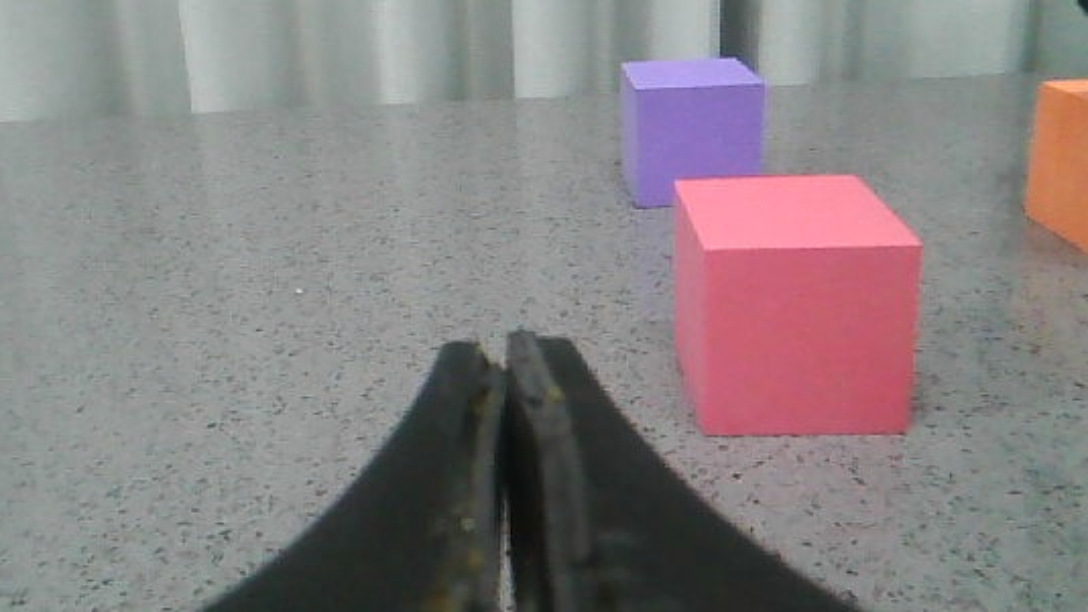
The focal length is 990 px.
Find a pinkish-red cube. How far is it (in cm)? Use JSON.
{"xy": [796, 265], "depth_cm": 27.9}
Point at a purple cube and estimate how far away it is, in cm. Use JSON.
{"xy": [692, 112], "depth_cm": 47.1}
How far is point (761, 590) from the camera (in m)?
0.068
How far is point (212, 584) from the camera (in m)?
0.248
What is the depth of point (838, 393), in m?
0.292
